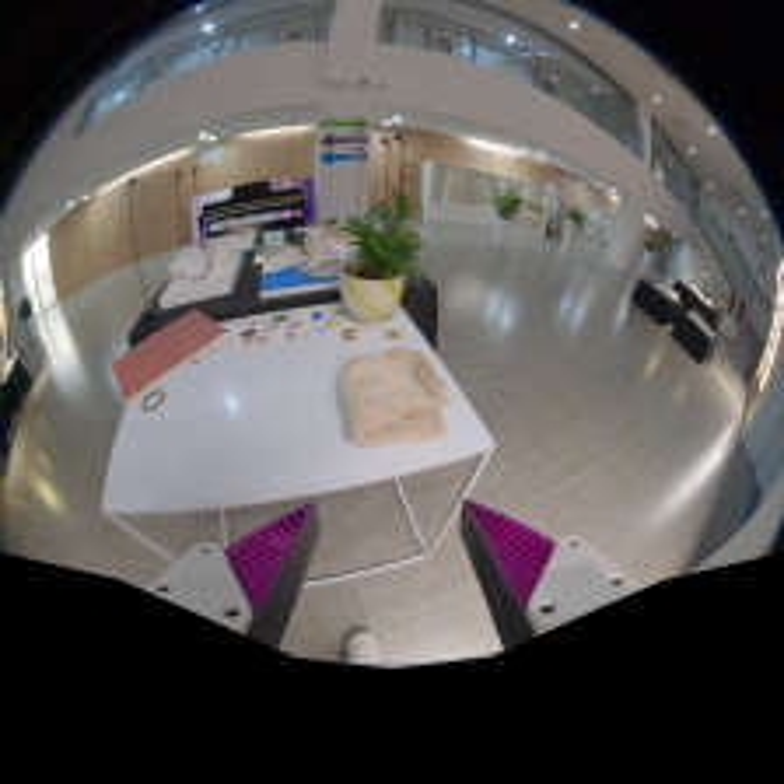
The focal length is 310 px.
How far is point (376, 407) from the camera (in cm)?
56.3
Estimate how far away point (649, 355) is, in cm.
260.6
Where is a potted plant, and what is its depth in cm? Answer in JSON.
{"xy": [386, 250], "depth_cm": 70.3}
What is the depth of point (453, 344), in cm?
227.8
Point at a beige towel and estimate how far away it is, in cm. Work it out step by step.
Pixel: (397, 397)
Edges: (345, 402), (445, 391)
Apparent span = √((445 - 345)² + (402 - 391)²) = 101 px
True span ≈ 19.2 cm
Distance from the camera = focal length · true span / apparent span = 310 · 19.2 / 101 = 58.9 cm
